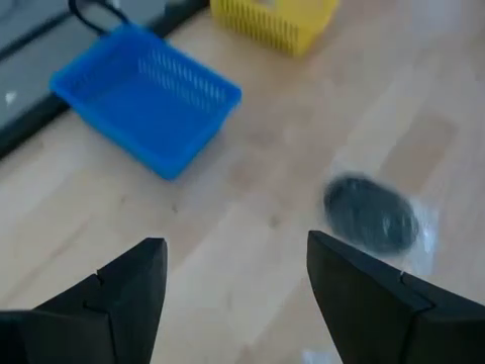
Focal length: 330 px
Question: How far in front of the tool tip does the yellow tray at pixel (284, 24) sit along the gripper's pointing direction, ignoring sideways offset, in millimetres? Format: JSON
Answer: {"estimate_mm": 321}

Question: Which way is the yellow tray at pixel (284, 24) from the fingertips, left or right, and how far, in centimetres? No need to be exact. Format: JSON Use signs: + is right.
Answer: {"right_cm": 8}

